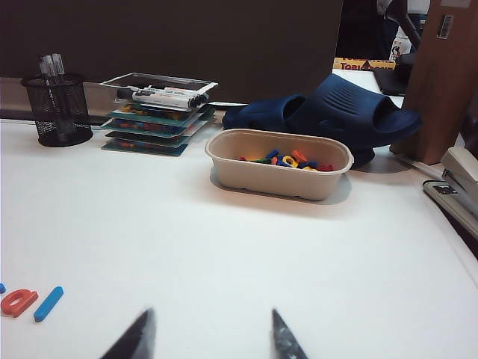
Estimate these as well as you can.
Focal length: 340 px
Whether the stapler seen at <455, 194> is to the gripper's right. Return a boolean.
true

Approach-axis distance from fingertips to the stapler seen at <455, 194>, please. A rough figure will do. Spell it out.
thirty centimetres

